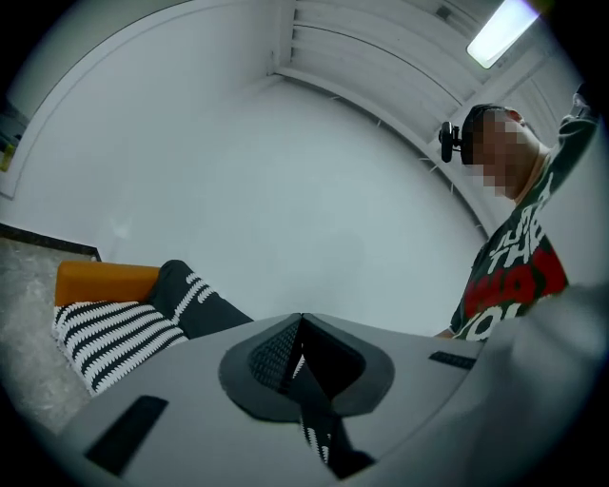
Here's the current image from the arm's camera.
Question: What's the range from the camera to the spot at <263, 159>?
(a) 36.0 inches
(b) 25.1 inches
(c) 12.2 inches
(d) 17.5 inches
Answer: (a) 36.0 inches

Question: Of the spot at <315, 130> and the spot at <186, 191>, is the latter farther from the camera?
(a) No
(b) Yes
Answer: (a) No

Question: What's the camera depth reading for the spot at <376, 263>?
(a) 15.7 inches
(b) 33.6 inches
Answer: (b) 33.6 inches

